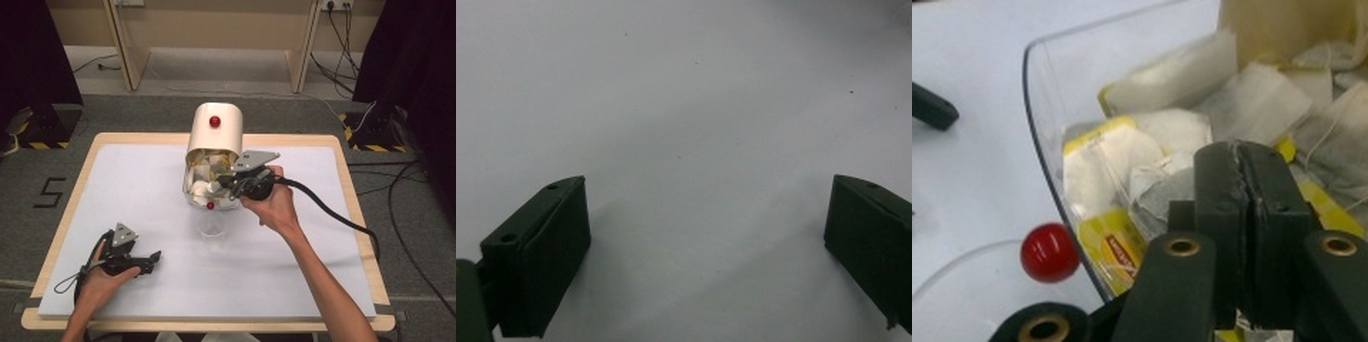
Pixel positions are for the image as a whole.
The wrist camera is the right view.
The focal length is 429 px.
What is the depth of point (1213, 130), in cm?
16.9
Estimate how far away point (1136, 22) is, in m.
0.420
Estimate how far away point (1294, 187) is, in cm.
8.9
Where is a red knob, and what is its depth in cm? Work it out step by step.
Pixel: (1050, 252)
Edges: (1034, 228), (1061, 280)
Apparent span = √((1061 - 1034)² + (280 - 228)²) = 59 px
Actual span ≈ 1.7 cm
Depth = focal length · actual span / apparent span = 429 · 1.7 / 59 = 12.4 cm
